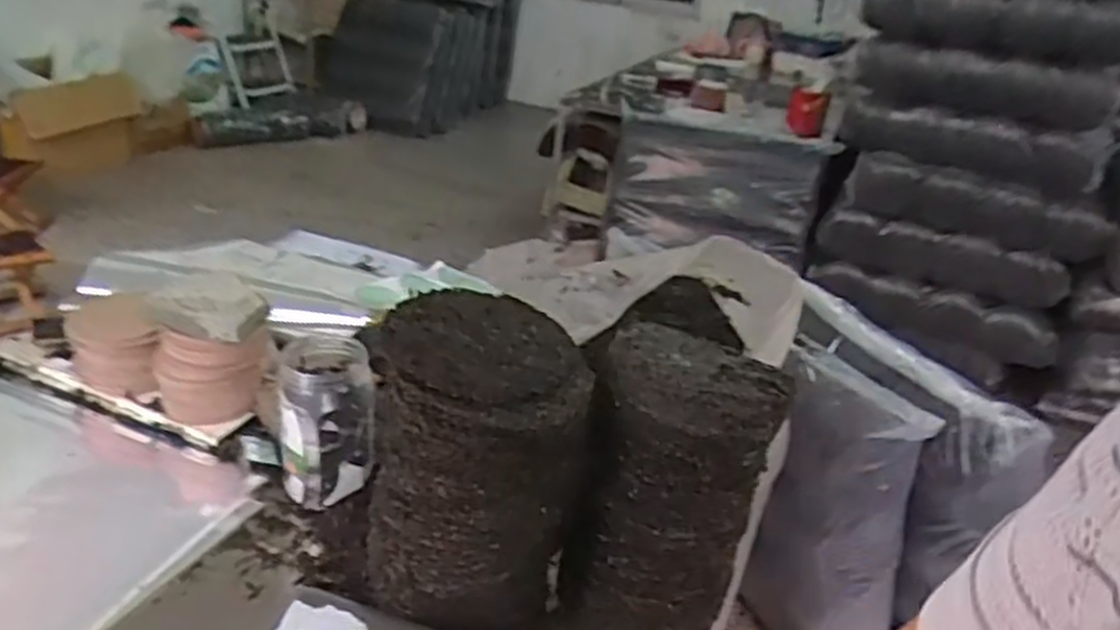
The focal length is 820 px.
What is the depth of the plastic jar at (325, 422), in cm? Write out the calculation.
Opposite edges: (322, 333), (321, 510)
Actual size: about 24.4 cm
Apparent size = sqrt((322 - 321)^2 + (510 - 333)^2) = 177 px
Distance from the camera = focal length * actual size / apparent size = 820 * 24.4 / 177 = 113.0 cm
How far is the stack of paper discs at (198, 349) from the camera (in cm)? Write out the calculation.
Opposite edges: (206, 272), (206, 424)
Actual size: about 22.9 cm
Apparent size = 424 - 272 = 152 px
Distance from the camera = focal length * actual size / apparent size = 820 * 22.9 / 152 = 123.5 cm
